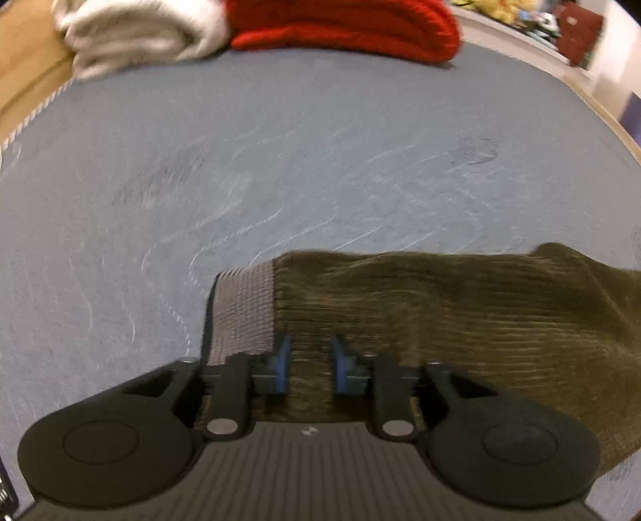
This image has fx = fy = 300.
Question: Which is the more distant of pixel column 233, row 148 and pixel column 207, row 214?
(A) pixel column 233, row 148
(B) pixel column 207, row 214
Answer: (A)

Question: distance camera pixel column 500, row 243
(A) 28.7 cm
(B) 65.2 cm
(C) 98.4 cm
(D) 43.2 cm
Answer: (A)

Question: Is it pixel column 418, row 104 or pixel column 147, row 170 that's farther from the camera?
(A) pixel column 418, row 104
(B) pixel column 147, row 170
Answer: (A)

